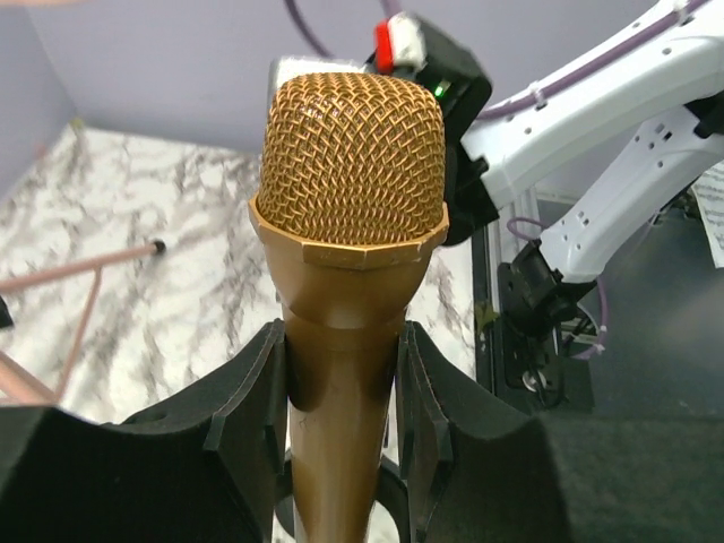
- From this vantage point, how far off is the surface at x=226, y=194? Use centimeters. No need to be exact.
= 71
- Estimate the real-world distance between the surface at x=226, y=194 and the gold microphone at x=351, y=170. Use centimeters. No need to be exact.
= 67
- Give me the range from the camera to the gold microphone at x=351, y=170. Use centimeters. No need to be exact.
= 9
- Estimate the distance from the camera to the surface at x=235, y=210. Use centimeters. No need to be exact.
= 69
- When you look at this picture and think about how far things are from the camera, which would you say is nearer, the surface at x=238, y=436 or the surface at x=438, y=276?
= surface at x=238, y=436
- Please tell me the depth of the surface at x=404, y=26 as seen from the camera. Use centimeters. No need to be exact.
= 25
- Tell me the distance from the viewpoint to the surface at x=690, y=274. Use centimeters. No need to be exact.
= 71
